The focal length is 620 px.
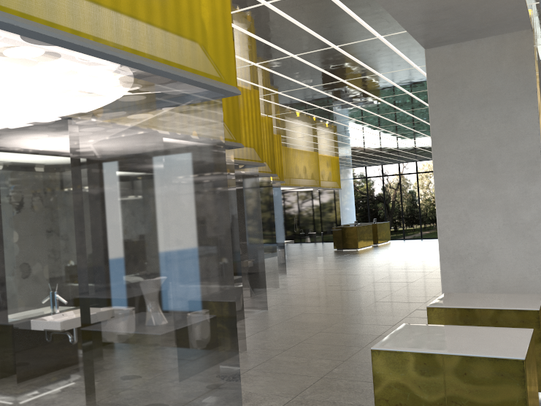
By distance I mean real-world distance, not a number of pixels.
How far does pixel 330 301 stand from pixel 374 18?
900 centimetres

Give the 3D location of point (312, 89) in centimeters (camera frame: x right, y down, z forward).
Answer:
(107, -310, 1806)

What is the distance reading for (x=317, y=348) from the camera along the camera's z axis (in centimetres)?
1221

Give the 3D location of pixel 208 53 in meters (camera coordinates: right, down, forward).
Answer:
(-0.62, -1.50, 6.34)

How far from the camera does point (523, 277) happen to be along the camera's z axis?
472 inches

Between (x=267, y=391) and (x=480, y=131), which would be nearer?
(x=267, y=391)

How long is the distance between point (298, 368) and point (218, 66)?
19.4ft

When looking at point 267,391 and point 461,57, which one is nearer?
point 267,391

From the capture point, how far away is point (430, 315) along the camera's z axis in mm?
9456

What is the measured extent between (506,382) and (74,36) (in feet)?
15.8

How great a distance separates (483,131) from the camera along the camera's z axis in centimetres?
1218

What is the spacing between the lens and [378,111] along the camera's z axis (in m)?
23.5

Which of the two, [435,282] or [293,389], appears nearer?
[293,389]

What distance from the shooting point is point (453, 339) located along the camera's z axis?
23.2 ft

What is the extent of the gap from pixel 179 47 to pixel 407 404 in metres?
4.08

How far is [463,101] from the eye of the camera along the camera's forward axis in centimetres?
1229

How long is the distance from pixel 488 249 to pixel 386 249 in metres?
29.5

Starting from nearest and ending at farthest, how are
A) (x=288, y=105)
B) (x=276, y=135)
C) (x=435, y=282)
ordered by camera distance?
1. (x=288, y=105)
2. (x=435, y=282)
3. (x=276, y=135)

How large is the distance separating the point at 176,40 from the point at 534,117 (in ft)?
26.1

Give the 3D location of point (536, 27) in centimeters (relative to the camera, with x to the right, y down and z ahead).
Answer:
(501, -343, 1415)

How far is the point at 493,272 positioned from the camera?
12.1 m

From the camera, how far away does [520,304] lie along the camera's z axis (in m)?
9.39

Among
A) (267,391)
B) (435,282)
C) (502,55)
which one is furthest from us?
(435,282)
